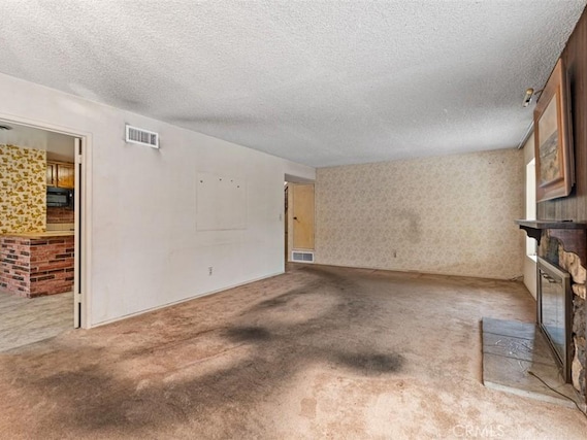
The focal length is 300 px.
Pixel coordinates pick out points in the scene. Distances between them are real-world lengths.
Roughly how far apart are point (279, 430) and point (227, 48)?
8.25ft

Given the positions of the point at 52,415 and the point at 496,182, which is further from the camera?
the point at 496,182

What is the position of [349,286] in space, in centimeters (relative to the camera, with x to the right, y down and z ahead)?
(94, 112, 491)

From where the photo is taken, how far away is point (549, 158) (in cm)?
230

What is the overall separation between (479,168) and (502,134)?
1305 millimetres

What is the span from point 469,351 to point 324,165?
17.3ft

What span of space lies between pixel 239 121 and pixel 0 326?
11.4 ft

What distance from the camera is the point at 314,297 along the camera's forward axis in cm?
429

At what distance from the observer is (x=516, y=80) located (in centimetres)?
264

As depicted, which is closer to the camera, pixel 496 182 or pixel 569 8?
pixel 569 8

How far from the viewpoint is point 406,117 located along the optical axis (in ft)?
12.1

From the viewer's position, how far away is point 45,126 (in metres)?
2.94

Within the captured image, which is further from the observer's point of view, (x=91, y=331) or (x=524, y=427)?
(x=91, y=331)

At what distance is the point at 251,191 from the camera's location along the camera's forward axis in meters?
5.39

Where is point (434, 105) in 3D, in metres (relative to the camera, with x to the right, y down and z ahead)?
(1.60, -1.29, 3.25)

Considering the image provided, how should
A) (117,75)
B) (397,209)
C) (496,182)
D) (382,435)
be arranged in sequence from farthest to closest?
(397,209) → (496,182) → (117,75) → (382,435)

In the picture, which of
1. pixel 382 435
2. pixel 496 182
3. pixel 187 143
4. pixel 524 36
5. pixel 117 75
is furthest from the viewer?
pixel 496 182

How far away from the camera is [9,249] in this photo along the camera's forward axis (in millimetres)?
4802

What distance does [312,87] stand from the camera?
2.83 metres

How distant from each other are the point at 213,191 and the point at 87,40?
2.65m

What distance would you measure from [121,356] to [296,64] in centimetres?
282

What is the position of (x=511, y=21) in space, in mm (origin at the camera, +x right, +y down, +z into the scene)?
(1388, -1267, 1816)

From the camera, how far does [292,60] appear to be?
2.34 meters
